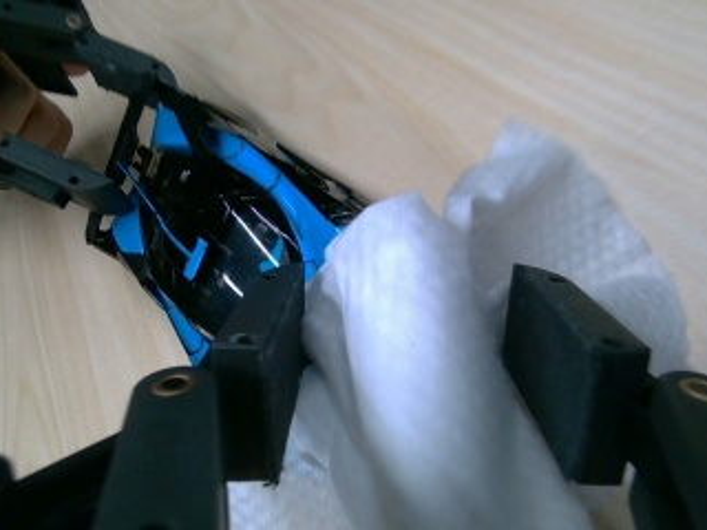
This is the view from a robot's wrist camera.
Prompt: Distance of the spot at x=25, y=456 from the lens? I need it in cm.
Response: 19 cm.

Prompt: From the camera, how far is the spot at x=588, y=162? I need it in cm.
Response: 13 cm.

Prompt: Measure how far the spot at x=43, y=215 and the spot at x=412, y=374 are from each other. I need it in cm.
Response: 27 cm.

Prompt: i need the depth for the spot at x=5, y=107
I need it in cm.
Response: 20 cm.

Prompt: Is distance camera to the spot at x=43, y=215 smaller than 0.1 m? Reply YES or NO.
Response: NO.

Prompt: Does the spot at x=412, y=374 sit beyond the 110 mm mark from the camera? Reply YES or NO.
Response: NO.

